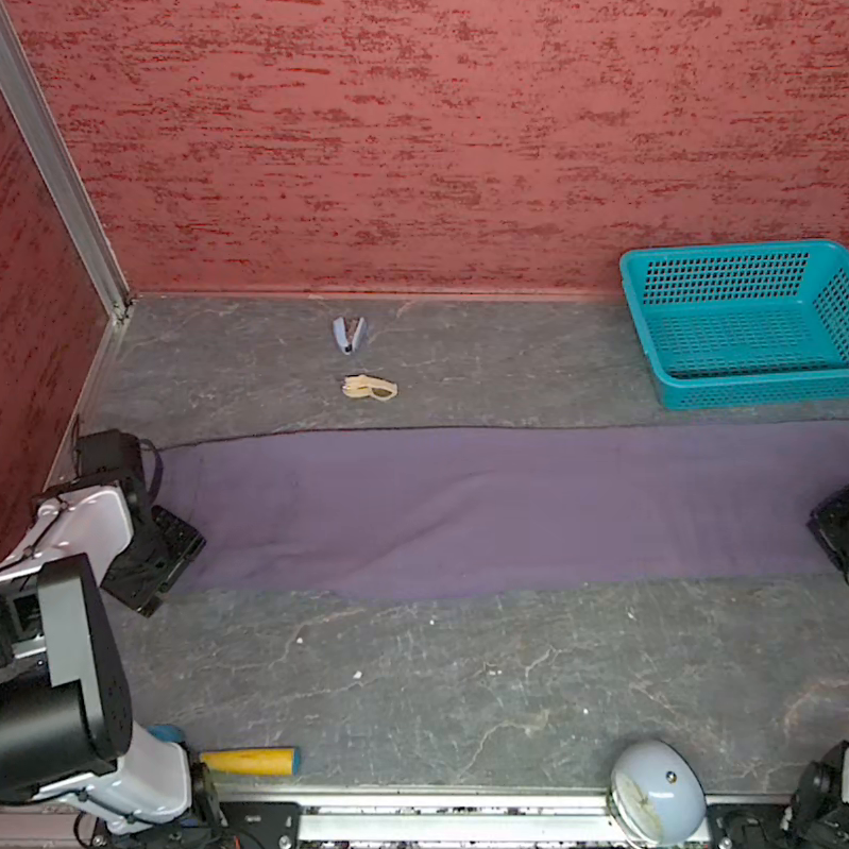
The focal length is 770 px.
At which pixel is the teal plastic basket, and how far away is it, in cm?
(761, 320), 121.4 cm
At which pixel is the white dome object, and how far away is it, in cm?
(654, 785), 71.6 cm
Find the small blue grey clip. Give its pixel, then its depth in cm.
(345, 330), 117.1 cm
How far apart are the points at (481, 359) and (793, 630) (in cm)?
54.7
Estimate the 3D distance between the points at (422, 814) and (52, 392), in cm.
74.8
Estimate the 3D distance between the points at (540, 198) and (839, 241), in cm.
47.2
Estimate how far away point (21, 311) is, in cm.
100.9
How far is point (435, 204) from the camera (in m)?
1.13
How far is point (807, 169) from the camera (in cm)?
108.1
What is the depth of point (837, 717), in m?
0.84
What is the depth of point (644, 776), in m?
0.72
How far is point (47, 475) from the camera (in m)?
1.09
